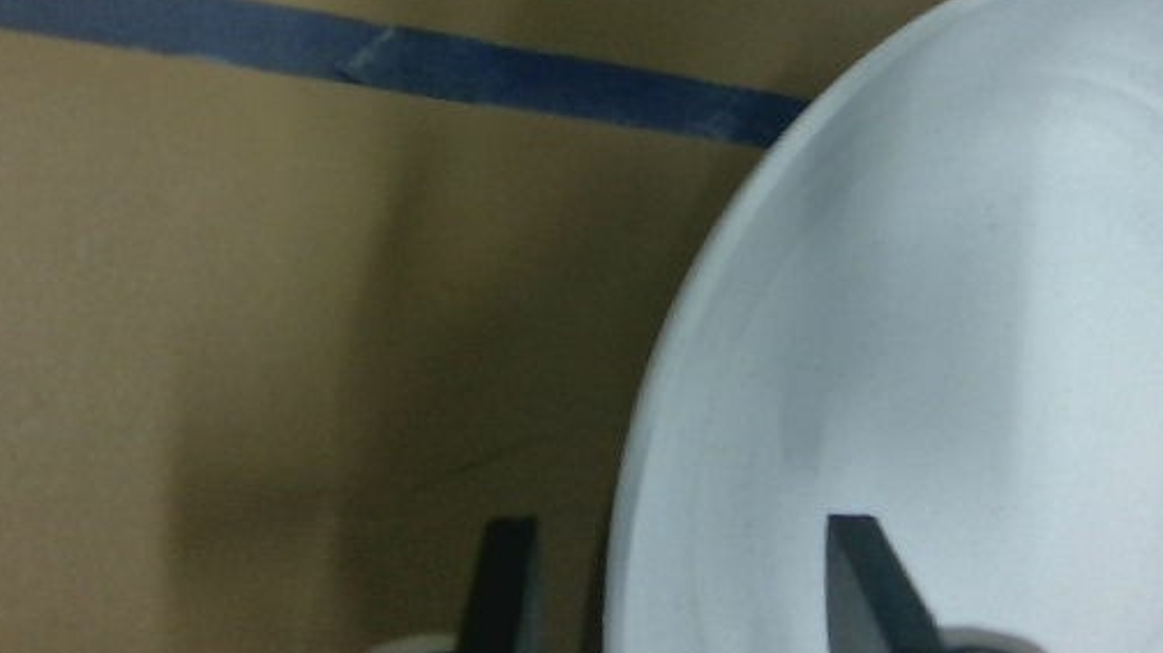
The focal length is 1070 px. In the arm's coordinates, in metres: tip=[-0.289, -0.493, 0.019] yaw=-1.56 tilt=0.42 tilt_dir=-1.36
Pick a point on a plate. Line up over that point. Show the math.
Plate: pixel (1004, 310)
Going straight down, the gripper lands at: (649, 552)
Offset right in the picture ≈ 0.083 m
Offset up in the picture ≈ 0.031 m
Picture right, in the arm's axes = (cos(yaw), sin(yaw)) = (cos(-1.56), sin(-1.56)) = (0.011, -1.000)
Picture up, in the arm's axes = (-sin(yaw), cos(yaw)) = (1.000, 0.011)
Move = offset right · picture right + offset up · picture up = 0.083 · (0.011, -1.000) + 0.031 · (1.000, 0.011) = (0.032, -0.083) m
Goal = tip + move = (-0.289, -0.493) + (0.032, -0.083) = (-0.257, -0.576) m
Distance to move = √(0.032² + (-0.083)²) = 0.089 m
Lined up already (within 0.02 m)? 0.089 ≥ 0.02, so no
